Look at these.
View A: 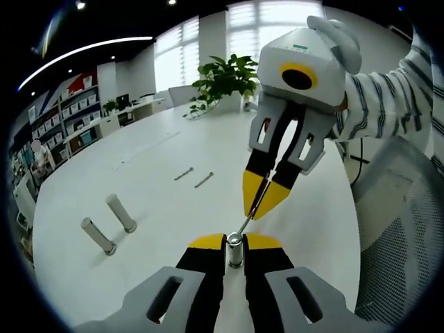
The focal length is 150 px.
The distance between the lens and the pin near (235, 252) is 12.1 centimeters.
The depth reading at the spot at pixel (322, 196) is 23.3 centimeters.
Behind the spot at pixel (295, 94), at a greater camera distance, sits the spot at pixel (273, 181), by 2.5 centimeters.
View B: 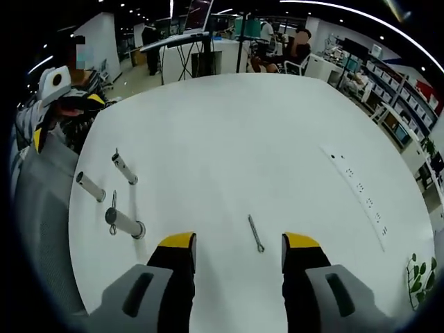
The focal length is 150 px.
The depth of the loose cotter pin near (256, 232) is 17.4 centimeters.
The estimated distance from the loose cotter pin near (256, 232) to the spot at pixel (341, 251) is 14.7 centimeters.
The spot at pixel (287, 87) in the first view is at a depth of 10.1 centimeters.
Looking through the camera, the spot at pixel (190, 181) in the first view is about 28.1 centimeters away.
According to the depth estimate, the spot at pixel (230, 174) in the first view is 29.8 centimeters from the camera.
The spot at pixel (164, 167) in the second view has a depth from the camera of 22.3 centimeters.
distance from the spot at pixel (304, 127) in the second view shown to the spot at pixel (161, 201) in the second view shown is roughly 33.4 centimeters
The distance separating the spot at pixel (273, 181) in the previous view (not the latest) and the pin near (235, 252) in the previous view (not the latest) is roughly 7.5 centimeters.
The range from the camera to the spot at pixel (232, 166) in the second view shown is 23.3 centimeters.
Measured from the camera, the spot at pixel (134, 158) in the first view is 36.9 centimeters away.
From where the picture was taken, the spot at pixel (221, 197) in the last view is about 20.1 centimeters away.
